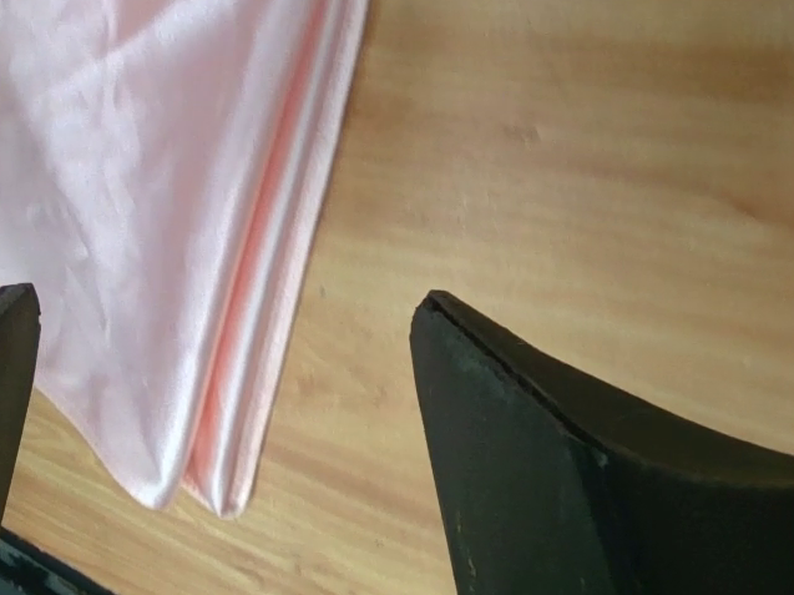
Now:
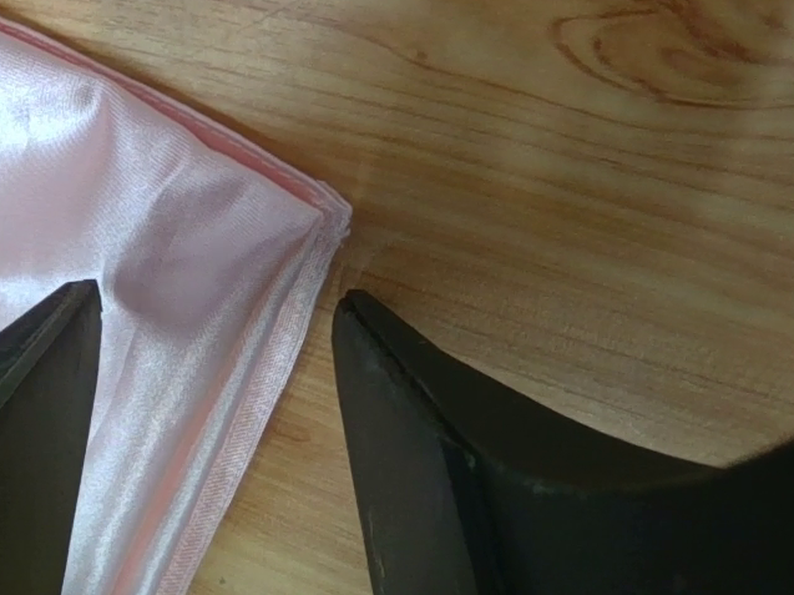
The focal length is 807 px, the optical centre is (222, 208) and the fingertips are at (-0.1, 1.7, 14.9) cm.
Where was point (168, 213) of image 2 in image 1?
out of view
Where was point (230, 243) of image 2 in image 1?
out of view
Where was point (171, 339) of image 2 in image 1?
[267, 43]
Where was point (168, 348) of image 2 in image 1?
[265, 54]
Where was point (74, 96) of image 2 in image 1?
out of view
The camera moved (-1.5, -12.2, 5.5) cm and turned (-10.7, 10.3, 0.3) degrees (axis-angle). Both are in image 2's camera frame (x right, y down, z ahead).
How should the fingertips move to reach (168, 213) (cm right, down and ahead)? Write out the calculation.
In image 1: out of view, so can't triangulate
Depth ≈ 15.3 cm
Right of the camera = (x − centre x) × depth ÷ focal length = (168 − 222) × 15.3 ÷ 807 = -1.0 cm
Down from the camera = (y − centre y) × depth ÷ focal length = (213 − 208) × 15.3 ÷ 807 = 0.1 cm
From the fingertips = (right, down, depth) − fingertips = (-1.0, 0.1, 15.3) − (-0.1, 1.7, 14.9) = (-0.9, -1.6, 0.4) cm
Is that point where the fingertips would close? maybe
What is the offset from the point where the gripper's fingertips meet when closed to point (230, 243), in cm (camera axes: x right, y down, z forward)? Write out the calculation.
In image 1: out of view, so can't triangulate
Depth ≈ 15.1 cm
Right of the camera = (x − centre x) × depth ÷ focal length = (230 − 222) × 15.1 ÷ 807 = 0.1 cm
Down from the camera = (y − centre y) × depth ÷ focal length = (243 − 208) × 15.1 ÷ 807 = 0.7 cm
From the fingertips = (right, down, depth) − fingertips = (0.1, 0.7, 15.1) − (-0.1, 1.7, 14.9) = (0.2, -1.0, 0.2) cm
Is that point where the fingertips would close? maybe
